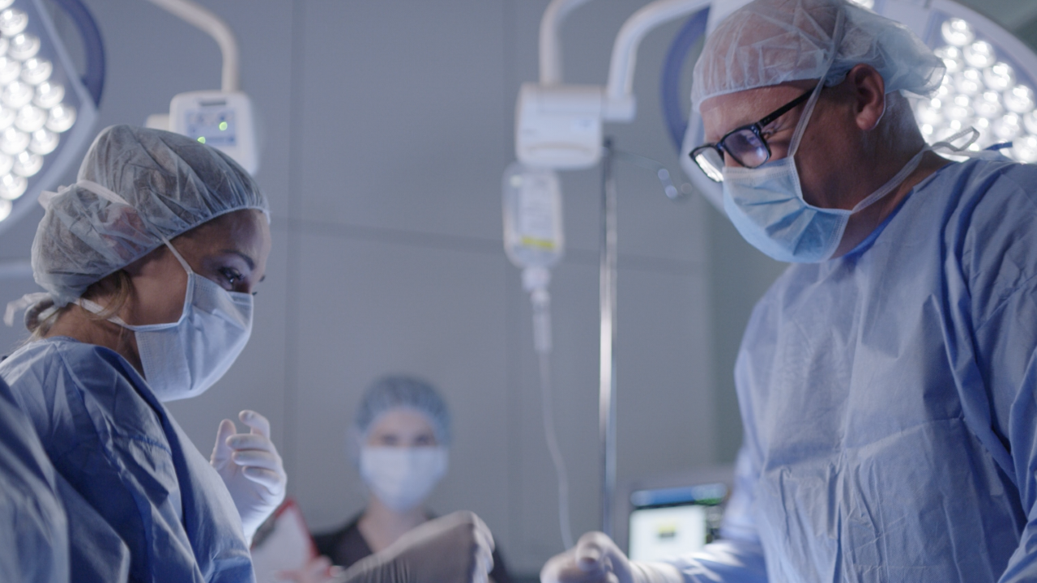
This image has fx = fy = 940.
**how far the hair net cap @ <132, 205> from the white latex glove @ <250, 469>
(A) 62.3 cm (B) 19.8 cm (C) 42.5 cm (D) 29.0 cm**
D

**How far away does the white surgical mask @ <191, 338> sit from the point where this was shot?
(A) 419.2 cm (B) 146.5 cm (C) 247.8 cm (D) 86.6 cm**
D

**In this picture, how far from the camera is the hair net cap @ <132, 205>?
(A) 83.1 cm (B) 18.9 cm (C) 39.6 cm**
A

